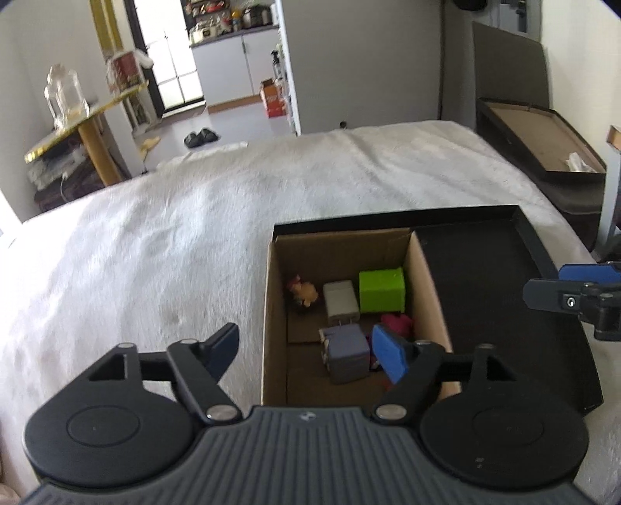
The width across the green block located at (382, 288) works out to 0.048 m.
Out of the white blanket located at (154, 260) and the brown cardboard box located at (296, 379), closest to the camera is the brown cardboard box.
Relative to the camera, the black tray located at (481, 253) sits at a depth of 0.363 m.
